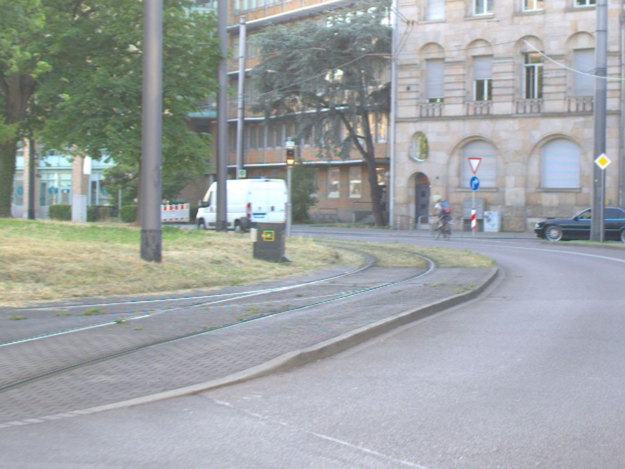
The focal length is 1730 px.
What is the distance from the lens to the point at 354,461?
10.6 m

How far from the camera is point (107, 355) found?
17.2 m

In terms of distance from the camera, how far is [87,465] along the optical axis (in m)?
10.1

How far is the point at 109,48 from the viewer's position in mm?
58848

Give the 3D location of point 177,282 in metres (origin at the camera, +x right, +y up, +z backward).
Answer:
(-2.25, -0.79, -28.57)

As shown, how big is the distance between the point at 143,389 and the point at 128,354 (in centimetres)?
320

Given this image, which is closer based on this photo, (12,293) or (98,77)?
(12,293)

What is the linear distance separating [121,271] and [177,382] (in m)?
13.8

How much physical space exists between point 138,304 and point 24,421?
13.5m

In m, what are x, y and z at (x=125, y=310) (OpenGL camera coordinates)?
(-2.63, -1.06, -24.32)

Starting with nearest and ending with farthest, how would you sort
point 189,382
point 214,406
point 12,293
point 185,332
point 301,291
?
1. point 214,406
2. point 189,382
3. point 185,332
4. point 12,293
5. point 301,291

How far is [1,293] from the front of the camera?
24622mm

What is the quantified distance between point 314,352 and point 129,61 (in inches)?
1645

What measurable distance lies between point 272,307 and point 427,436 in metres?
13.2

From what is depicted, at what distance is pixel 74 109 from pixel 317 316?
3386 centimetres

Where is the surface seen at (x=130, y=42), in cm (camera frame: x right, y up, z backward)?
(-623, 654, -5899)

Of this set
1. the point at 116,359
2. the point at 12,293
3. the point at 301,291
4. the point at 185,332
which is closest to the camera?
the point at 116,359

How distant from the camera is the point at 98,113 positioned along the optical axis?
5713 cm

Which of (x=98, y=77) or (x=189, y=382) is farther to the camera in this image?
(x=98, y=77)

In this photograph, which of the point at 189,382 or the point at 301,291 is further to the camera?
the point at 301,291

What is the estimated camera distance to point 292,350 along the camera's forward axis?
1750 cm

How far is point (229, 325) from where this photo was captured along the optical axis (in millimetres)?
21611

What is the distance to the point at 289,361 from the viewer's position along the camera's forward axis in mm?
15991
